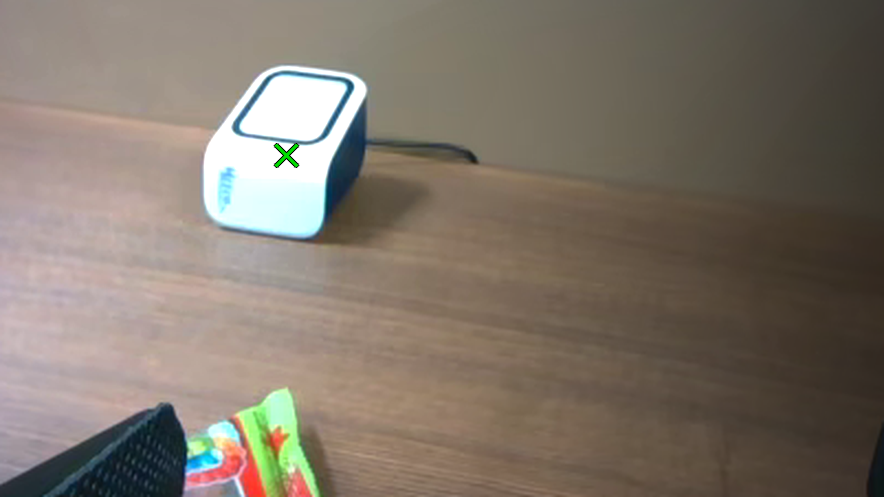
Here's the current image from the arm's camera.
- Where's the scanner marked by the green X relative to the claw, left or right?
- left
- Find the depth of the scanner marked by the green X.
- 0.49 metres
